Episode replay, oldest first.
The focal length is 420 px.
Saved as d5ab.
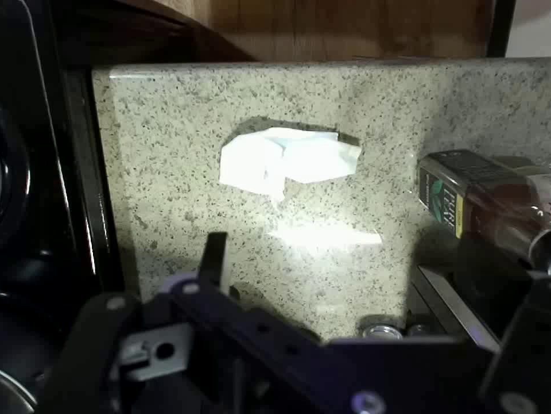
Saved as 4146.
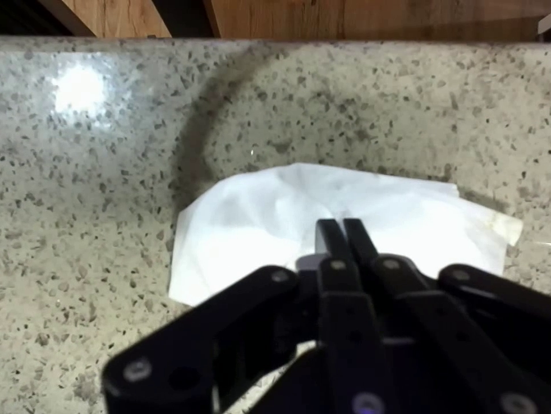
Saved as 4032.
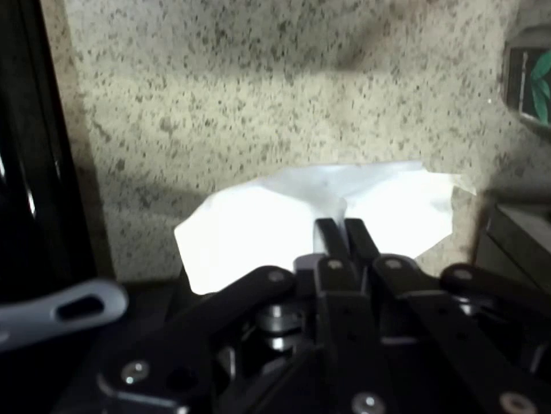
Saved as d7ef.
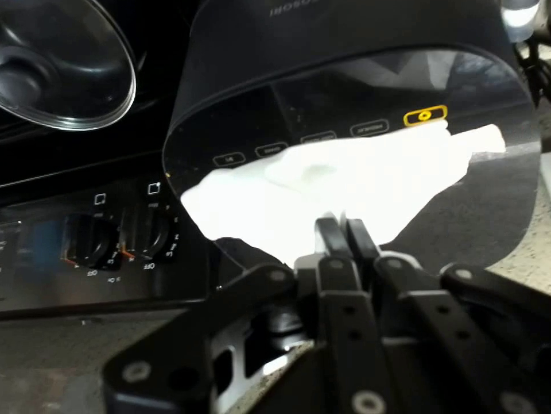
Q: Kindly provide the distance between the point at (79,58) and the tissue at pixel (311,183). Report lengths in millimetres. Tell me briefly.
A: Estimated: 343 mm.
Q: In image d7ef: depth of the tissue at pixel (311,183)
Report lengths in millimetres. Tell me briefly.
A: I'd estimate 194 mm.
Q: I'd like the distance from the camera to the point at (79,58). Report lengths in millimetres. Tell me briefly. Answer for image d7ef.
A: I'd estimate 423 mm.
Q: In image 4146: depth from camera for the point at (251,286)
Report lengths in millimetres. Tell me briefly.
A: The camera is 114 mm from the point at (251,286).
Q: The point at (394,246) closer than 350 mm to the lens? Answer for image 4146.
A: Yep.
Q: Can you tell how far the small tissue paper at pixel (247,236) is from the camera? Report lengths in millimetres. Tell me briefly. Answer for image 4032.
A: Close to 194 mm.
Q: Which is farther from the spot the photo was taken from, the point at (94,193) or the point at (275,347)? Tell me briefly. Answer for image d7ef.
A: The point at (94,193) is further away.
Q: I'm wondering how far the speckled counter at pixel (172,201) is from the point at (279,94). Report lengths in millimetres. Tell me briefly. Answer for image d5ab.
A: About 173 mm apart.
